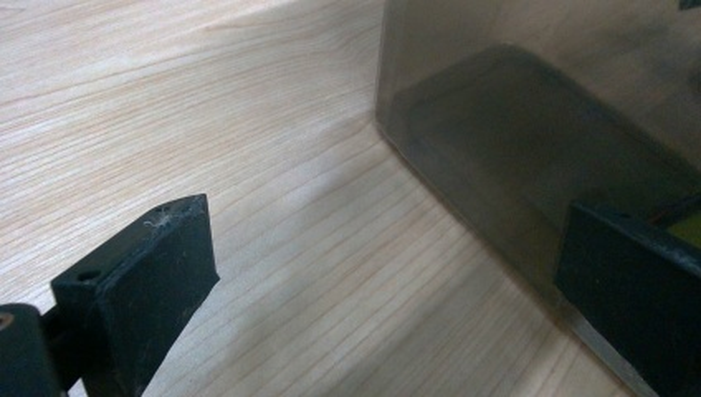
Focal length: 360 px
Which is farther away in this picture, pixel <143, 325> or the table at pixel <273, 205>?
table at pixel <273, 205>
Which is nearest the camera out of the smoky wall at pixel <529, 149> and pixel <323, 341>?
smoky wall at pixel <529, 149>
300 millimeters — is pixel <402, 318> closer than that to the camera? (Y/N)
Y
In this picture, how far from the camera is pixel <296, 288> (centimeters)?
12.5
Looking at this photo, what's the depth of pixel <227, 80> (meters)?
0.172
